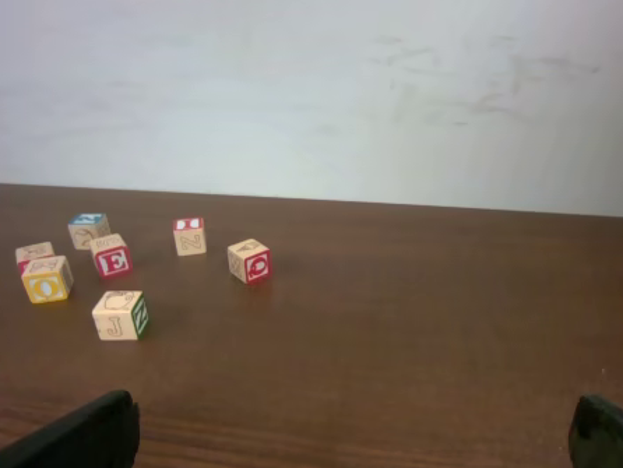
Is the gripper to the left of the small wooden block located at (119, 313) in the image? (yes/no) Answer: No.
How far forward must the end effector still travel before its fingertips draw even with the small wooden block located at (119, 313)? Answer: 23.0 cm.
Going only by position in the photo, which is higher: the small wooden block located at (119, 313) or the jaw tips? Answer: The small wooden block located at (119, 313).
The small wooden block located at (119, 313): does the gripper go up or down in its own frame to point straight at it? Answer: Down.
